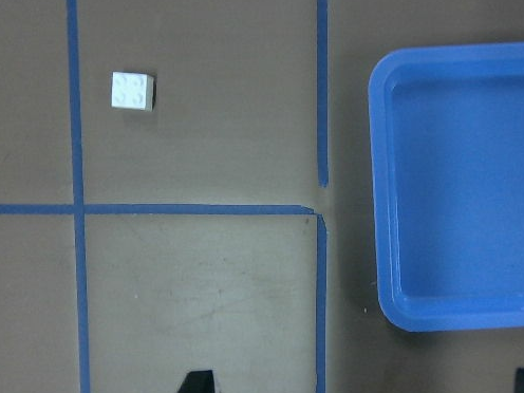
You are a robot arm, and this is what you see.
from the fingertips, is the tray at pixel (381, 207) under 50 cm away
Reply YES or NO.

YES.

